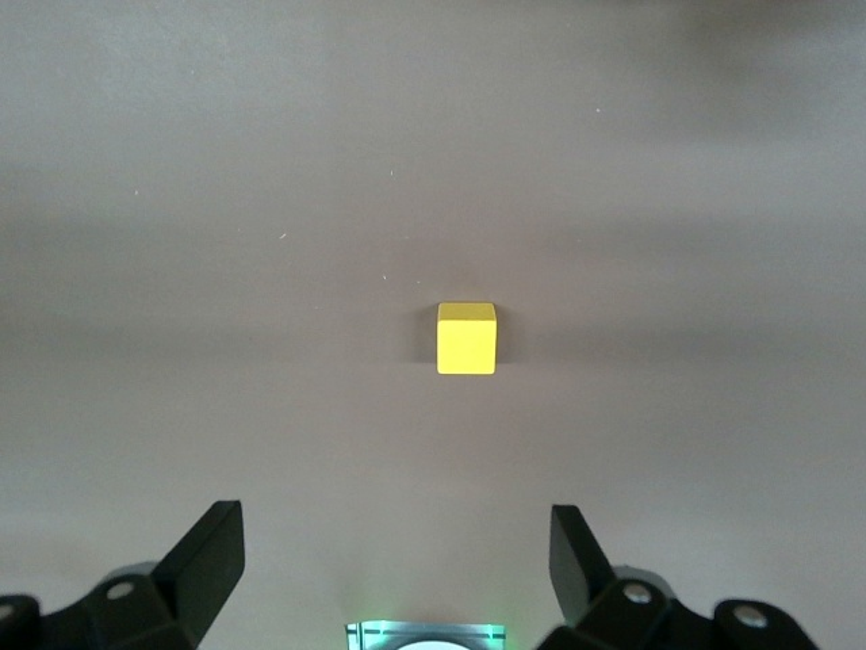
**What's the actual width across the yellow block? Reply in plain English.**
4.8 centimeters wide.

